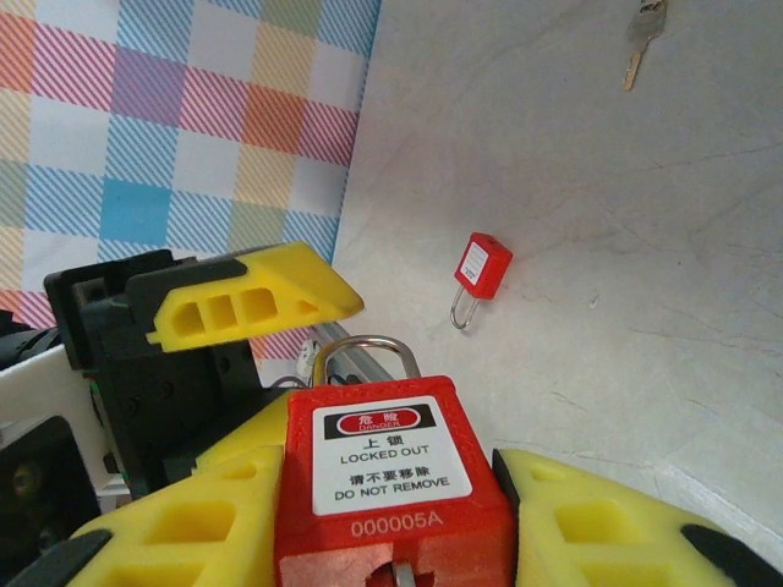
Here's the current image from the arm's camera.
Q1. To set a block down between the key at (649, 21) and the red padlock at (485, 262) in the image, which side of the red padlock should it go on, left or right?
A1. Right

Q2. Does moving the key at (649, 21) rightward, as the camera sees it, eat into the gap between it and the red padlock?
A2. No

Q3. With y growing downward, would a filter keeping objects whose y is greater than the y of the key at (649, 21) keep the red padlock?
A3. Yes

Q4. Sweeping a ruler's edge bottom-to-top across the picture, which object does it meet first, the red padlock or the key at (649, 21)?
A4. The red padlock

